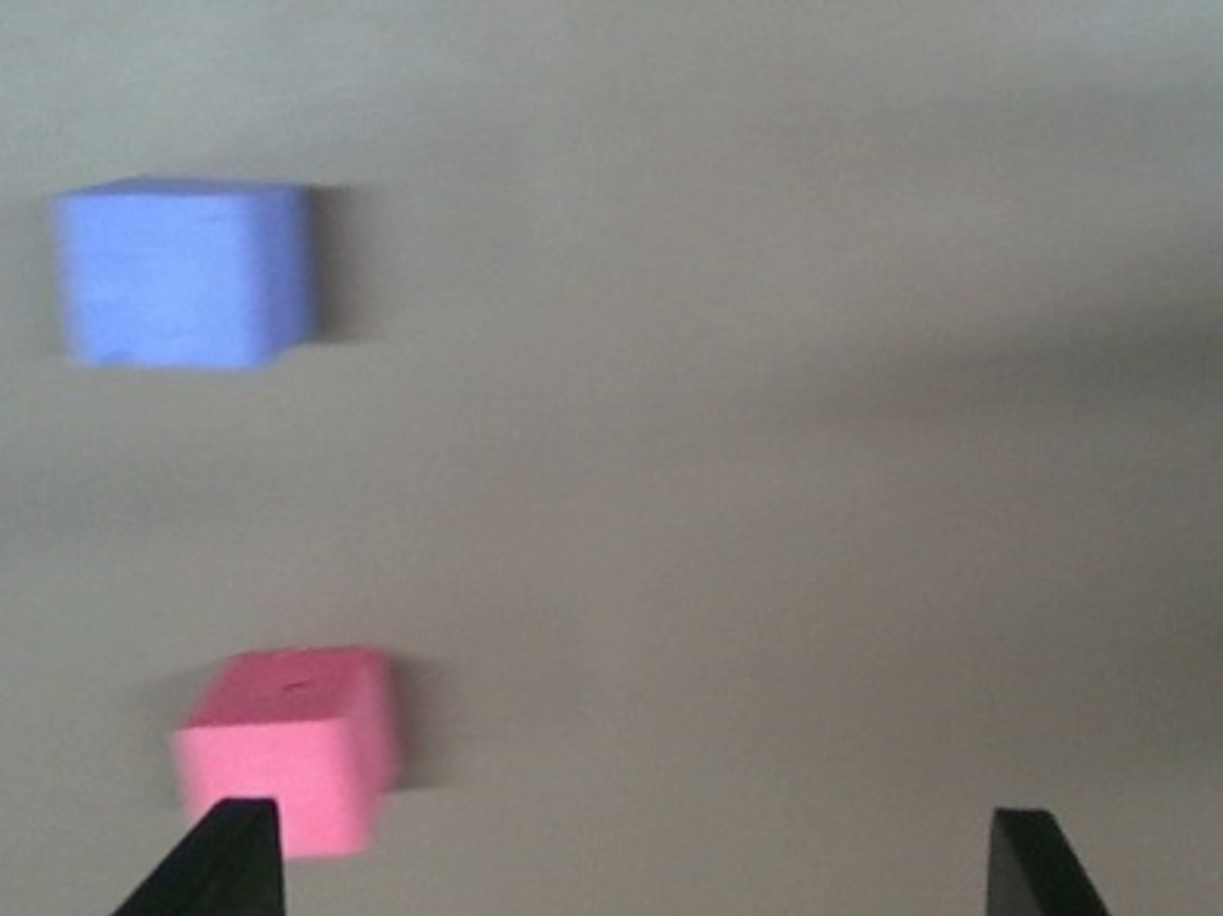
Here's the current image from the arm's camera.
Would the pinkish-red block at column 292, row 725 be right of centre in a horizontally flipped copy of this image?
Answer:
yes
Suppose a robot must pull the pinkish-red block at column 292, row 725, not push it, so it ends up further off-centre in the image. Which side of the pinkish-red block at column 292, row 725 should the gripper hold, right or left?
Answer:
left
